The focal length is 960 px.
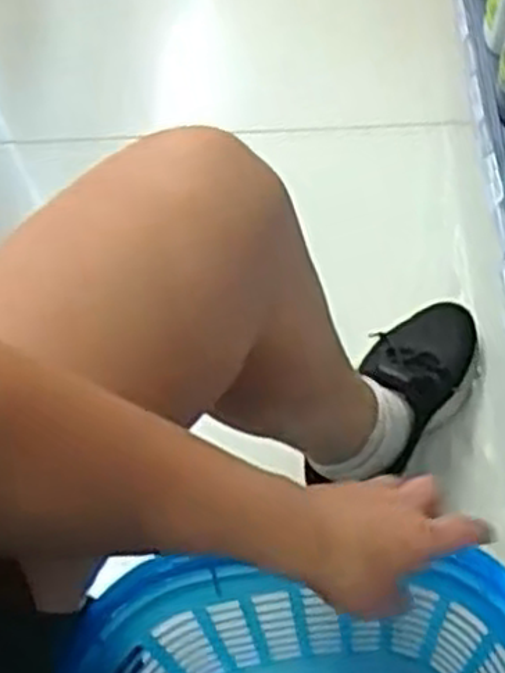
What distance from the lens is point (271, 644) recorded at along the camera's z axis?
80.5 cm

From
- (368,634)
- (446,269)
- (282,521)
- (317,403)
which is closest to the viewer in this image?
(282,521)

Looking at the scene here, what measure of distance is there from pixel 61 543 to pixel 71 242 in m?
0.147

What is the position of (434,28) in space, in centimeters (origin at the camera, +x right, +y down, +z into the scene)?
(35.4, -59.9, 180.2)

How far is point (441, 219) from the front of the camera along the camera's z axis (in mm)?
1180

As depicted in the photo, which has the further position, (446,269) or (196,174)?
(446,269)

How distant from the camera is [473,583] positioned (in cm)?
59.2

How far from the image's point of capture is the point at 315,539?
47.1 cm

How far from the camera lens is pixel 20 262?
1.614ft

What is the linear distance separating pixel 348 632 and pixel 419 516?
11.05 inches

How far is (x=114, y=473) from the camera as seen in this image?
41.1 centimetres

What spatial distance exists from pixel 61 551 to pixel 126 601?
18.7cm

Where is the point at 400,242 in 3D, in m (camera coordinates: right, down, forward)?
(0.189, -0.121, 1.210)

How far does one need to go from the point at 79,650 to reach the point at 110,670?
5.3 centimetres

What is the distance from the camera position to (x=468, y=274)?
121.8 cm

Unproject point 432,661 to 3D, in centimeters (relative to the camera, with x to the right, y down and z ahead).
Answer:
(14.1, 25.2, 76.9)

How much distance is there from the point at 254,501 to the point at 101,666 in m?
0.223

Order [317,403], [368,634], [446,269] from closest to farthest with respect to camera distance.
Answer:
1. [317,403]
2. [368,634]
3. [446,269]

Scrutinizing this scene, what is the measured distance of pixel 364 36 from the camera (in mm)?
1893

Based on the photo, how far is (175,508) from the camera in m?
0.433

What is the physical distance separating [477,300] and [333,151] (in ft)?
0.914

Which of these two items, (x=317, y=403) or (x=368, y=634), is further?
(x=368, y=634)
